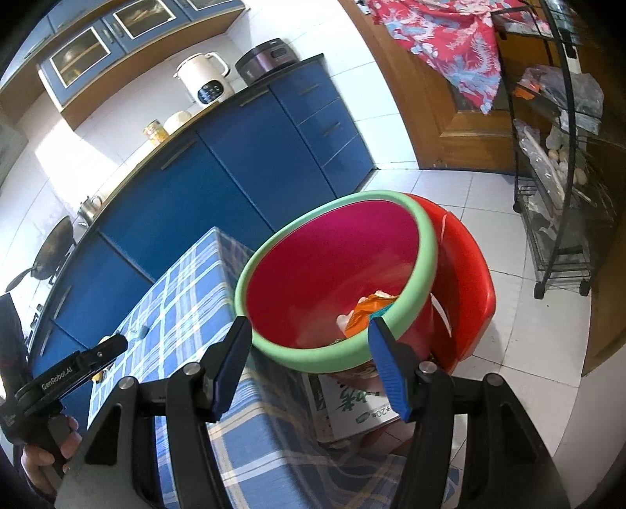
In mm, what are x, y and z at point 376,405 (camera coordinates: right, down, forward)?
(111, 248, 342)

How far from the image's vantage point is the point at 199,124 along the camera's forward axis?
68.1cm

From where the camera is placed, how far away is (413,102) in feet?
2.809

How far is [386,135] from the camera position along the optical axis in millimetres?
1145

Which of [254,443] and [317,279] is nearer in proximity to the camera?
[254,443]

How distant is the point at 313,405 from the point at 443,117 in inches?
46.38

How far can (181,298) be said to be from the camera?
35.4cm

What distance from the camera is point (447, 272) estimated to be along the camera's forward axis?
0.953 feet

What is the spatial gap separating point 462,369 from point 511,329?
0.627 ft

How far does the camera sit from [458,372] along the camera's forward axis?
0.512 m

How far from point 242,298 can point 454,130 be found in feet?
3.715

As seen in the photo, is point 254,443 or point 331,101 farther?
point 331,101

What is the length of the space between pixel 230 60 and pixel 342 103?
759mm

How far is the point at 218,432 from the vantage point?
0.527 ft

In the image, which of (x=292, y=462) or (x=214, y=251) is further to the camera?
(x=214, y=251)

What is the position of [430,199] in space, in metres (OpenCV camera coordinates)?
(0.558, -0.278, 1.003)

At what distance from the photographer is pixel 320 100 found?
1.000 meters

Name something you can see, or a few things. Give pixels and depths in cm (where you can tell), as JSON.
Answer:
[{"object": "white kettle", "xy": [204, 80], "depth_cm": 72.4}, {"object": "red chair", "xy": [466, 282], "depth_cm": 24.1}, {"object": "wire rack", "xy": [560, 176]}, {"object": "cardboard box", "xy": [352, 403], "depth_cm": 36.4}]
